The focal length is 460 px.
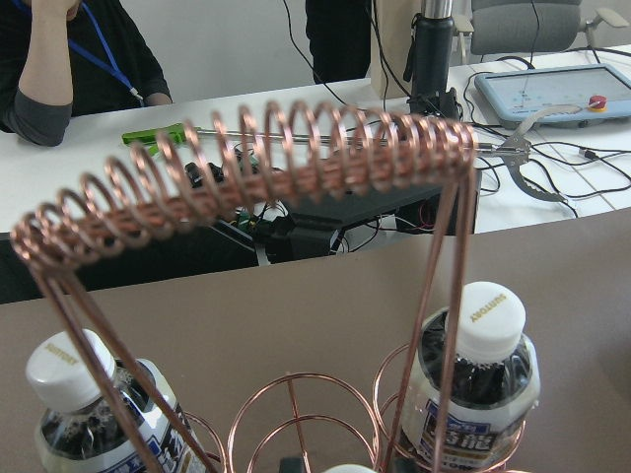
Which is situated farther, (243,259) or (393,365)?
(243,259)

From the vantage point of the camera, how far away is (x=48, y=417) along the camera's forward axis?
7.94 inches

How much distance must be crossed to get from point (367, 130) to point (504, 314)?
12.7 cm

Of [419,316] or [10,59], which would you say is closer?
[419,316]

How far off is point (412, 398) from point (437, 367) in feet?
0.103

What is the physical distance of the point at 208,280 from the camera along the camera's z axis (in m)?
0.506

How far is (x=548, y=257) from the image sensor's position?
49.8 cm

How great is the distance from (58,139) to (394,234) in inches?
29.52

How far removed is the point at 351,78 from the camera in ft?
4.416

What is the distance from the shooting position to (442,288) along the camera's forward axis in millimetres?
472

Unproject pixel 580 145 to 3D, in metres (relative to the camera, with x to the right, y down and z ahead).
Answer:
(0.484, -0.172, 0.838)

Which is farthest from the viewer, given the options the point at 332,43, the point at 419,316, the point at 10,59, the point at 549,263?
the point at 332,43

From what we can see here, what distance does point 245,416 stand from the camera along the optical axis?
1.270 feet

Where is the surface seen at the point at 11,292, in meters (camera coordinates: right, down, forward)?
(-0.377, 0.066, 0.565)

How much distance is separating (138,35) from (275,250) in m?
0.986

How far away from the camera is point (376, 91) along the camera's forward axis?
3.412 feet

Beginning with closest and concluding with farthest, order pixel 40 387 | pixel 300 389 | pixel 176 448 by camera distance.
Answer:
pixel 40 387
pixel 176 448
pixel 300 389

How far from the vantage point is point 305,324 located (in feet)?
1.487

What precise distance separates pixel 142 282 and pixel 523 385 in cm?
46.5

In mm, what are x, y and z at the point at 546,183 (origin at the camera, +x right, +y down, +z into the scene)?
(384, -92, 764)

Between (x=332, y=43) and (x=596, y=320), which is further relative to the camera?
(x=332, y=43)

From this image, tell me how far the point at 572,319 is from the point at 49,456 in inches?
17.04

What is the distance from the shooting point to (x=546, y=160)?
81.2 cm
